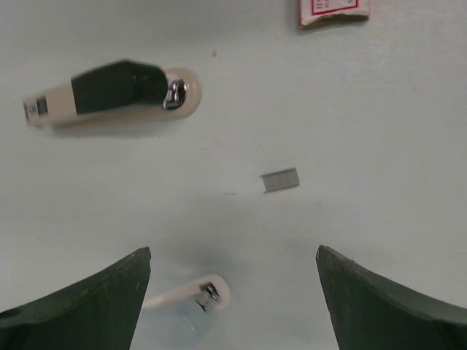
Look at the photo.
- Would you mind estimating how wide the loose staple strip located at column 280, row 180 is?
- 1.4 cm.
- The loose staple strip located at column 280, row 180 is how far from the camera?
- 21.2 cm.
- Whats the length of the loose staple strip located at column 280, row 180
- 2.6 cm.
